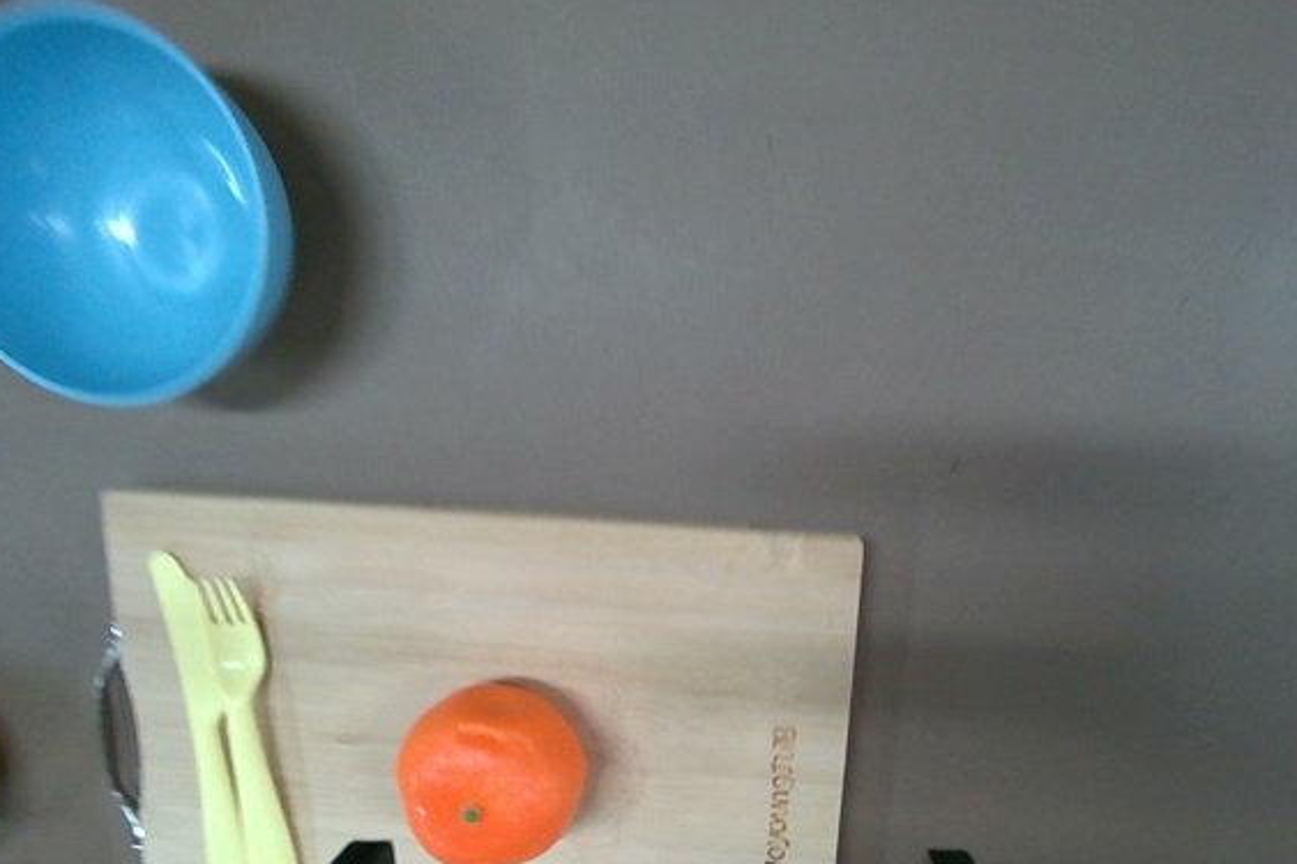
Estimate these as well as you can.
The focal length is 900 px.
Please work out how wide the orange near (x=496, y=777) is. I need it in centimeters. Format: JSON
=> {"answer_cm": 7.3}
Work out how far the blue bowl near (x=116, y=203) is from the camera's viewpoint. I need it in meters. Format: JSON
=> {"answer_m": 0.353}
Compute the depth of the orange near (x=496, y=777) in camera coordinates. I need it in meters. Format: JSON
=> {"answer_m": 0.340}
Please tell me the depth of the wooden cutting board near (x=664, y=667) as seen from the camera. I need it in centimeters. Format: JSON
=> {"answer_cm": 38.3}
